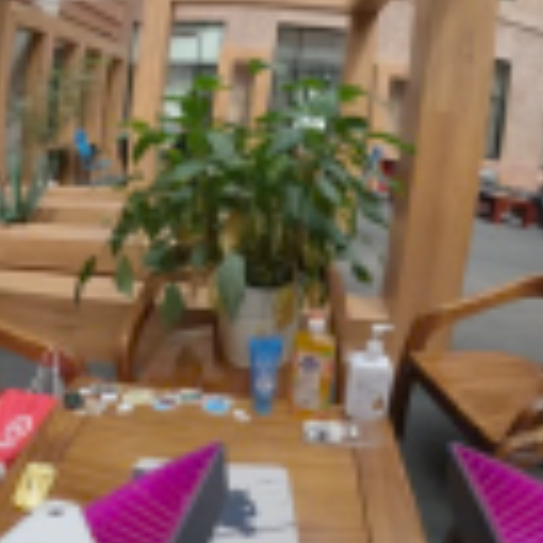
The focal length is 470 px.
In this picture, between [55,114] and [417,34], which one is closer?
[417,34]

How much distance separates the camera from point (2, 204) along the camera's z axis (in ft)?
9.400

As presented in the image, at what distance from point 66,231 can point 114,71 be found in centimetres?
659.7

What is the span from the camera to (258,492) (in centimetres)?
68.0

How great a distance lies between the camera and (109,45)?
7.312m

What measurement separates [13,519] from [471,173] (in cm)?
190.4

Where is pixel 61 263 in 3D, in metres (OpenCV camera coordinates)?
(-1.167, -0.048, 2.388)

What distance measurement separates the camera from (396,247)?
204.6cm

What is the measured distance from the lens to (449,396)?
127.9 centimetres

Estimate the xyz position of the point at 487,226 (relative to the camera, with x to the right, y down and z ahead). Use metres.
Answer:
(3.166, -0.691, 6.364)

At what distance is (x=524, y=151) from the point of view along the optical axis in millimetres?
7540

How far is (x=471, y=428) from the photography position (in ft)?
3.788

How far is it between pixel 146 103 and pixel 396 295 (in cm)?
395.7

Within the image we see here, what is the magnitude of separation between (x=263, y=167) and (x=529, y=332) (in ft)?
8.124

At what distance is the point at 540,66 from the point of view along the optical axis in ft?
22.952

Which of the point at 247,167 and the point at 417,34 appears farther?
the point at 417,34

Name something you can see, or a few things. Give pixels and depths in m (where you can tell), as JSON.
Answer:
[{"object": "clear bottle", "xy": [369, 369]}, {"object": "small blue cup", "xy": [263, 364], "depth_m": 0.882}, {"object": "big green potted plant", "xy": [258, 194]}]

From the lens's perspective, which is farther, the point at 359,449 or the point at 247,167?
the point at 247,167
